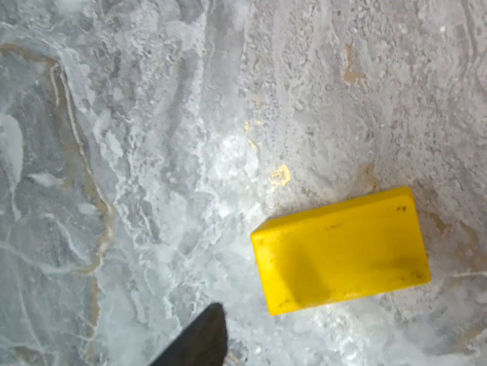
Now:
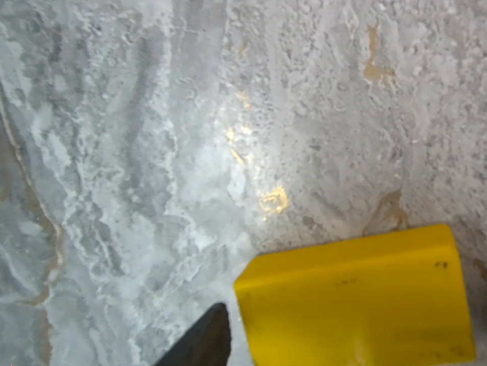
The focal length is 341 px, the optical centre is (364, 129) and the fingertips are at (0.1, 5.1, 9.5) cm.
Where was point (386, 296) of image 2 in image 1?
[363, 235]
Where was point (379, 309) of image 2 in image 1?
[359, 246]
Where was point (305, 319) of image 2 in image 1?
[304, 257]
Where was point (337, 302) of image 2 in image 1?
[328, 242]
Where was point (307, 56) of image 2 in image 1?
[303, 66]
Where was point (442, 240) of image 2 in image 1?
[403, 192]
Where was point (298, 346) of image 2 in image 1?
[299, 279]
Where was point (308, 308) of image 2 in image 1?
[305, 249]
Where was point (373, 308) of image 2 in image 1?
[354, 245]
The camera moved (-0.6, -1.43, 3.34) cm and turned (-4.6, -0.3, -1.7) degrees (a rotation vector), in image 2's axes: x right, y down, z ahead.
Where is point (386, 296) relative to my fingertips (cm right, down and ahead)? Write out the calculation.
Same point in image 1: (363, 235)
Lens distortion: small
Corrected for the turn = (363, 235) rotated by (4.6, 0.3, 1.7) degrees = (362, 206)
Disparity in y = 206 - 296 = -90 px
Pixels from centre = 206 - 129 = 77 px
Depth = (focal length * move down - pixels from centre * move ahead) / disparity = (341 * (-1.43) - 77 * 3.34) / (-90) = (-487.63 - 257.18) / (-90) = -744.81 / (-90) = 8.3 cm
Right of the camera: about 0.5 cm
Down from the camera: about 3.8 cm
From the fingertips = (right, down, depth) - fingertips = (0.5, 3.8, 8.3) - (0.1, 5.1, 9.5) = (0.4, -1.3, -1.2) cm
Between the fingers? maybe
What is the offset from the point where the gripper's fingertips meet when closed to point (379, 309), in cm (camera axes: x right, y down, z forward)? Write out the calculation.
Same point in image 1: (359, 246)
Lens distortion: small
Corrected for the turn = (359, 246) rotated by (4.6, 0.3, 1.7) degrees = (358, 216)
Disparity in y = 216 - 309 = -93 px
Pixels from centre = 216 - 129 = 87 px
Depth = (focal length * move down - pixels from centre * move ahead) / disparity = (341 * (-1.43) - 87 * 3.34) / (-93) = (-487.63 - 290.58) / (-93) = -778.21 / (-93) = 8.4 cm
Right of the camera: about 0.4 cm
Down from the camera: about 4.1 cm
From the fingertips = (right, down, depth) - fingertips = (0.4, 4.1, 8.4) - (0.1, 5.1, 9.5) = (0.3, -1.0, -1.1) cm
Between the fingers? maybe
